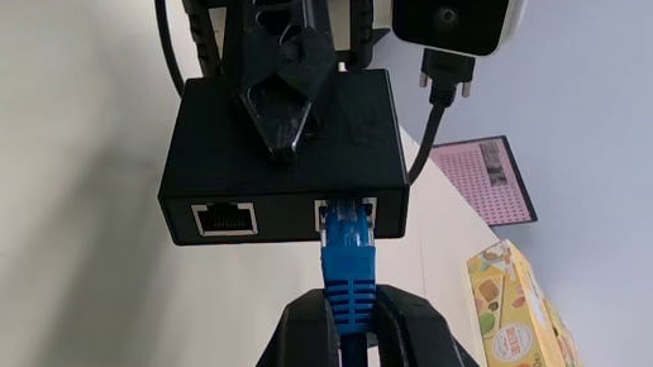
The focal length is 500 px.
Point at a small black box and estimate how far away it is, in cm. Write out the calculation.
Pixel: (224, 194)
Edges: (167, 162), (401, 153)
Span in pixels = √((401 − 167)² + (162 − 153)²) = 234 px
Real span ≈ 5.7 cm
Depth = focal length × real span ÷ span in pixels = 500 × 5.7 ÷ 234 = 12.2 cm
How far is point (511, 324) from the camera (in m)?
0.521
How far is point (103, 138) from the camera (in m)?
0.262
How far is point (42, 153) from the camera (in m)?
0.229
